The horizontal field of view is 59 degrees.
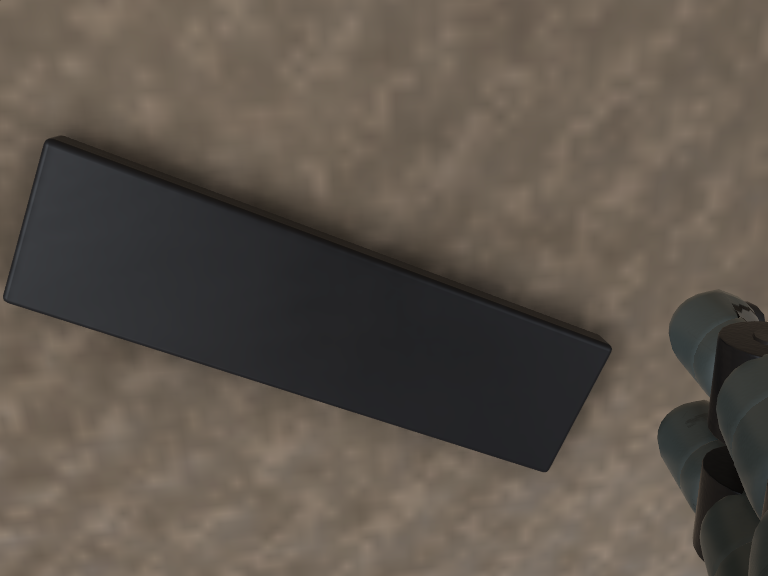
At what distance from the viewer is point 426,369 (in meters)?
0.213

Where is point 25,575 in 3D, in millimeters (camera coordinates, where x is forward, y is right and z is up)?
(234, -124, -100)

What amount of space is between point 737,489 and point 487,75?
13.5 centimetres

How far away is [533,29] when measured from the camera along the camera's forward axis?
0.644 ft

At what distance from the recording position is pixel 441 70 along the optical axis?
0.646 ft

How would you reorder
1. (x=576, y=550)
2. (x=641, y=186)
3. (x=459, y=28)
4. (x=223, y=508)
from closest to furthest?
1. (x=459, y=28)
2. (x=641, y=186)
3. (x=223, y=508)
4. (x=576, y=550)

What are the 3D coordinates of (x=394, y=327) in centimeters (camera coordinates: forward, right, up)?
(20.7, 0.3, -1.2)

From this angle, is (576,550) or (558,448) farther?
(576,550)

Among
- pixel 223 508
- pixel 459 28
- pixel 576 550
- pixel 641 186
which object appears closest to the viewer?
pixel 459 28

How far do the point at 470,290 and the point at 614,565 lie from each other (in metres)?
0.132

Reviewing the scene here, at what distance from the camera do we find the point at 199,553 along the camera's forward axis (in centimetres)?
23.9

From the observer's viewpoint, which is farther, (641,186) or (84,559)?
(84,559)

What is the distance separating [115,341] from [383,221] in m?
0.092

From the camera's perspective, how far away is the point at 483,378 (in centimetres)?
21.6

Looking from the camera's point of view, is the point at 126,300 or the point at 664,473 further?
the point at 664,473

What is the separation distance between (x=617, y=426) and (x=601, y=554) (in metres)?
0.055

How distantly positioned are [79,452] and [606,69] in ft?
0.676

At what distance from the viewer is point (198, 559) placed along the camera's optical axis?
240mm

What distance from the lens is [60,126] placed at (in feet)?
0.627

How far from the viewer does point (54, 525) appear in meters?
0.229

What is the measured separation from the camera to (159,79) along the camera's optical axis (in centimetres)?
19.0

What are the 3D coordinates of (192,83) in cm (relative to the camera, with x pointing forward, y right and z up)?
(19.1, -5.4, 5.8)

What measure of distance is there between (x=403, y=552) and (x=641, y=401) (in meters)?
0.102
